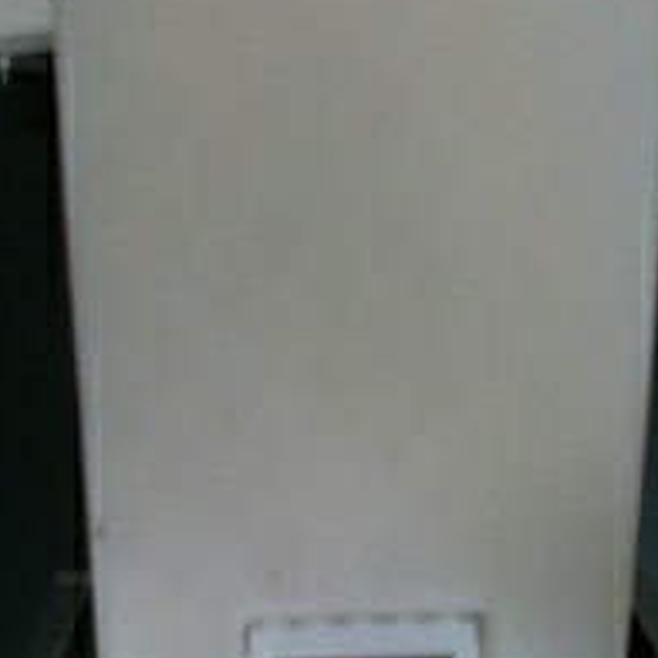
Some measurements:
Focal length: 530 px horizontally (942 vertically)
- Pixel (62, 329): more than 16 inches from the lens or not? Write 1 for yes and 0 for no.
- 0
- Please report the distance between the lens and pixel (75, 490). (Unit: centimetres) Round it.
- Roughly 23 centimetres from the viewpoint.
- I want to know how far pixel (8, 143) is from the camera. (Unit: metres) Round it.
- The camera is 0.21 metres from pixel (8, 143).
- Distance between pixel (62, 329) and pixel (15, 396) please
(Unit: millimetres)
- Roughly 26 millimetres.
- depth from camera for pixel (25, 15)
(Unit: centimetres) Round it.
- Roughly 18 centimetres.
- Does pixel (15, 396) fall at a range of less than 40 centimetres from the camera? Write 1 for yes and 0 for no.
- 1
